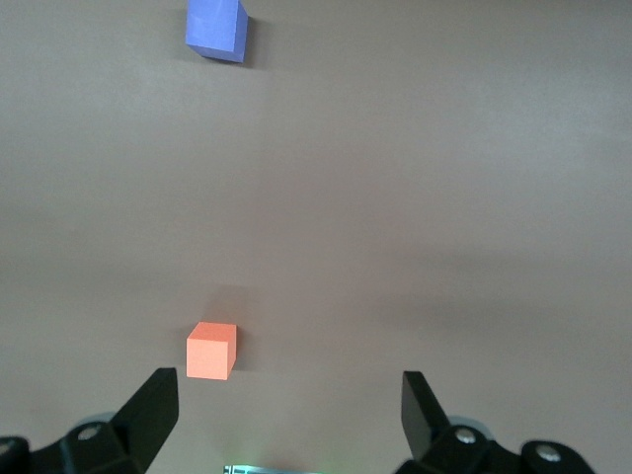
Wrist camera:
Q1. Tell me the sideways offset of the purple block at [216, 31] relative to the end effector. A rough figure will do.
A1. Estimate: 4 in left.

Q2. Tell me the sideways offset of the orange block at [212, 351] relative to the end effector. A rough figure will do.
A2. Estimate: 6 in left.

Q3. How far does the arm still need to advance before the fingertips are even with the purple block at [216, 31]? A rough figure will do.
A3. About 13 in along the axis.

Q4. In this wrist-cam shot, should you move up or down to point straight at the purple block at [216, 31]?
A4. It has to go up to point at the purple block at [216, 31].

Q5. Tell me whether the jaws would still fall short of the orange block at [212, 351] once pushed 40 in along their axis. (yes/no)
A5. No.

